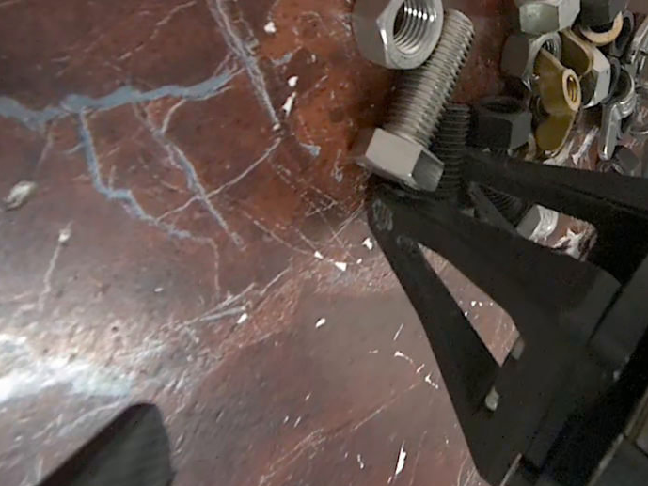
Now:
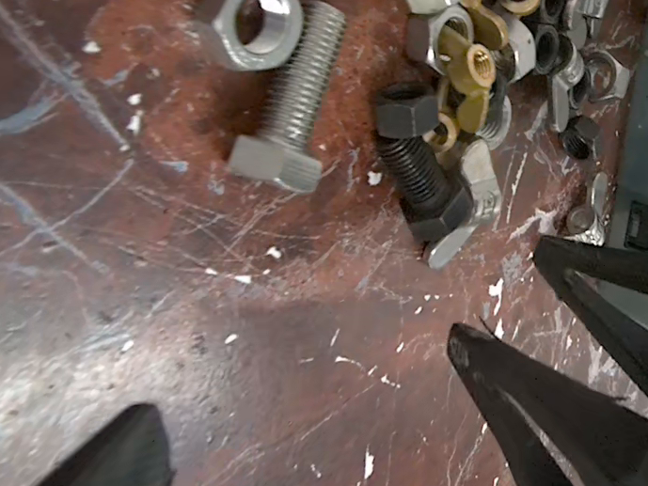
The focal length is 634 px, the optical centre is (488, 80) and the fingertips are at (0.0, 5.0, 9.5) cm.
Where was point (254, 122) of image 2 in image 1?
[381, 117]
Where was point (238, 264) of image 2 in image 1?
[339, 251]
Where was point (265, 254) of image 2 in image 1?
[361, 244]
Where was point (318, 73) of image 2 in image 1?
[447, 77]
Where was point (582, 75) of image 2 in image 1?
[632, 108]
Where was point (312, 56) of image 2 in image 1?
[444, 61]
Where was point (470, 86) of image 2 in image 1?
[560, 107]
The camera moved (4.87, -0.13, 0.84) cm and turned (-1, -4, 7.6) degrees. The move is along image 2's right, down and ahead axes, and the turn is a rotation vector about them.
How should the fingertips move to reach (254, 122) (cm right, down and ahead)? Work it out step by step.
Match in image 1: (381, 117)
Lens distortion: small
Corrected for the turn = (381, 117) rotated by (1, 4, -7.6) degrees = (431, 116)
Disparity in x = 431 - 254 = 177 px
Pixels from centre = 431 - 488 = -57 px
Depth = (focal length · move right - pixels from centre · move ahead) / disparity = (634 · 4.87 - (-57) · 0.84) / 177 = (3087.58 - (-47.88)) / 177 = 3135.46 / 177 = 17.7 cm
Right of the camera = (x - centre x) · depth / focal length = (254 - 488) · 17.7 / 634 = -6.5 cm
Down from the camera = (y - centre y) · depth / focal length = (122 - 80) · 17.7 / 634 = 1.2 cm
From the fingertips = (right, down, depth) - fingertips = (-6.5, 1.2, 17.7) - (0.0, 5.0, 9.5) = (-6.5, -3.8, 8.2) cm
Would the fingertips close on that exact spot? no
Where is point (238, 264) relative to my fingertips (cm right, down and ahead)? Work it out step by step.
Match in image 1: (339, 251)
Lens distortion: small
Corrected for the turn = (339, 251) rotated by (1, 4, -7.6) degrees = (408, 252)
Disparity in x = 408 - 238 = 170 px
Pixels from centre = 408 - 488 = -80 px
Depth = (focal length · move right - pixels from centre · move ahead) / disparity = (634 · 4.87 - (-80) · 0.84) / 170 = (3087.58 - (-67.2)) / 170 = 3154.78 / 170 = 18.6 cm
Right of the camera ≈ -7.4 cm
Down from the camera ≈ 5.1 cm
From the fingertips = (right, down, depth) - fingertips = (-7.4, 5.1, 18.6) - (0.0, 5.0, 9.5) = (-7.4, 0.1, 9.1) cm
Would the fingertips close on that exact spot? no
